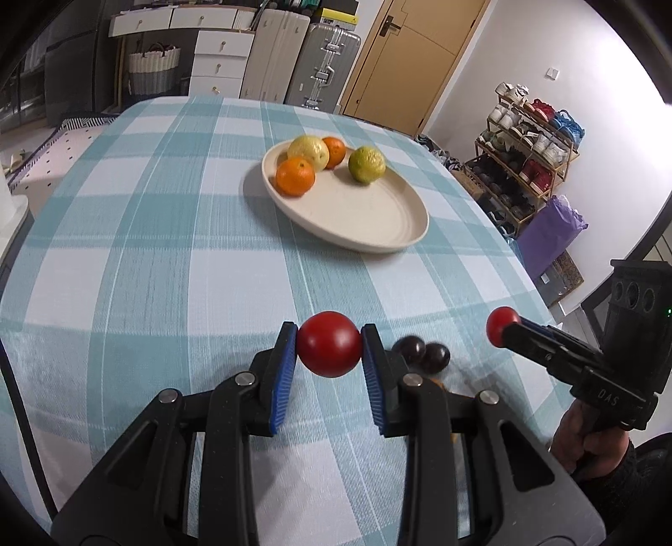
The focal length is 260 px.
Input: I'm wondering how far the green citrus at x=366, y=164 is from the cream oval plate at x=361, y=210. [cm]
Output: 7.2 cm
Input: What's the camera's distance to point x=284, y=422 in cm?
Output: 14.8 cm
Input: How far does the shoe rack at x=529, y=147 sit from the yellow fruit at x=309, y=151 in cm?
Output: 184.2 cm
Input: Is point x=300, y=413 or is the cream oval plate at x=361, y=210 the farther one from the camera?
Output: the cream oval plate at x=361, y=210
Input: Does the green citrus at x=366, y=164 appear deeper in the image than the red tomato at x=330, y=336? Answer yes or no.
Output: yes
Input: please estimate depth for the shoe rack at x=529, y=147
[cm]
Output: 126.0 cm
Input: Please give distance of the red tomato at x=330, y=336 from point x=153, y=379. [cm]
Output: 13.1 cm
